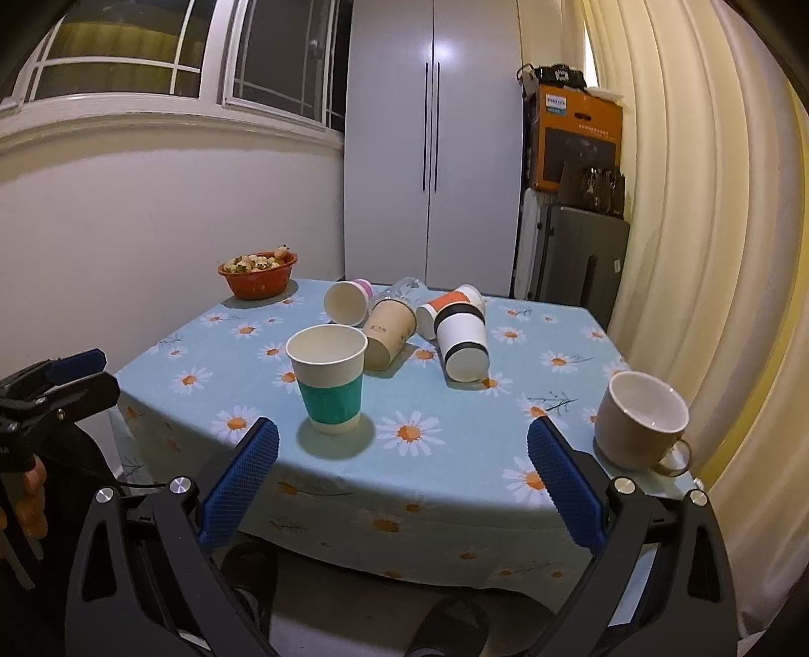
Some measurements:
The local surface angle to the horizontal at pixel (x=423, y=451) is 0°.
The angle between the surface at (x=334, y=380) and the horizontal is 83°.
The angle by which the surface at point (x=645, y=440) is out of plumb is 3°.
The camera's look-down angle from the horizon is 26°.
